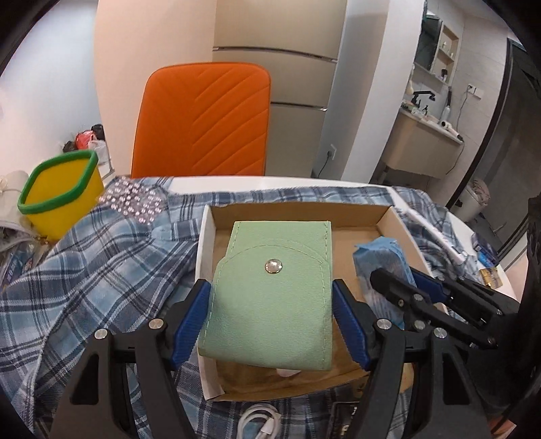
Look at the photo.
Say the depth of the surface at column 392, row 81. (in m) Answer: Around 0.760 m.
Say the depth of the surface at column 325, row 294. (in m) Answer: Around 0.105 m.
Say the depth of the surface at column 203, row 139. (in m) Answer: Around 0.446 m.
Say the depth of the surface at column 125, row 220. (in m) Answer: Around 0.201 m.
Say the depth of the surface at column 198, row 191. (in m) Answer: Around 0.289 m.
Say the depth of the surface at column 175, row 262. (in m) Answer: Around 0.192 m.
